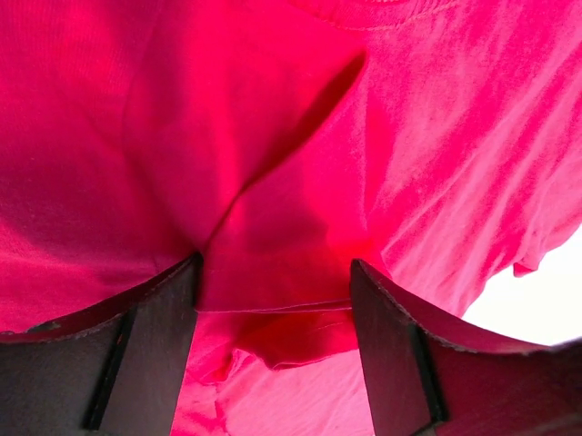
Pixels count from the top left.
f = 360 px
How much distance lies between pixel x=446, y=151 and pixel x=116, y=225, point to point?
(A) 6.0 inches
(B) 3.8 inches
(A)
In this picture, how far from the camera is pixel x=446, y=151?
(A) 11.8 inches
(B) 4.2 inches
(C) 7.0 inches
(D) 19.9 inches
(C)
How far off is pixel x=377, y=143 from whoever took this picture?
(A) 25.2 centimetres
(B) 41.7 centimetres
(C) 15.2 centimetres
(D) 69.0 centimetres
(C)
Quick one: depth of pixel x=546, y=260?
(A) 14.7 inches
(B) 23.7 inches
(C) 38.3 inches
(A)
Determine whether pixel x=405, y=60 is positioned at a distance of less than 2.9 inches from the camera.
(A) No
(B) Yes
(A)
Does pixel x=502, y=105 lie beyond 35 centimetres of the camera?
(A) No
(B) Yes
(A)
